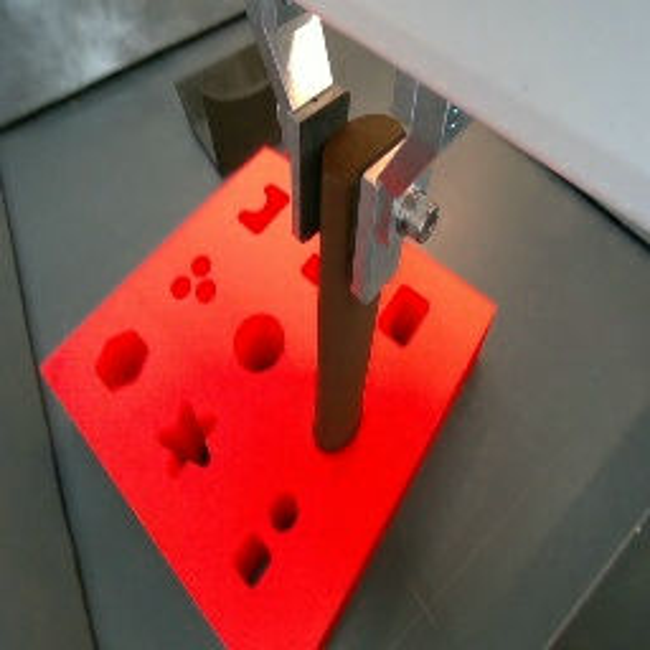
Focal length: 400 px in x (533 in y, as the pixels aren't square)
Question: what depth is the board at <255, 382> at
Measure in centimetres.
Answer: About 26.2 centimetres.

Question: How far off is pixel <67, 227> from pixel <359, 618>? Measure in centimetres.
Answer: About 39.1 centimetres.

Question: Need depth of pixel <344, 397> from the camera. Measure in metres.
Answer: About 0.204 metres.

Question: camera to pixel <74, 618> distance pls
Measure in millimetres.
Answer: About 241 millimetres.

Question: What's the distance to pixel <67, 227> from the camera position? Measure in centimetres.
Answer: About 40.7 centimetres.

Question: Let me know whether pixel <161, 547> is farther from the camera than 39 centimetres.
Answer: No.

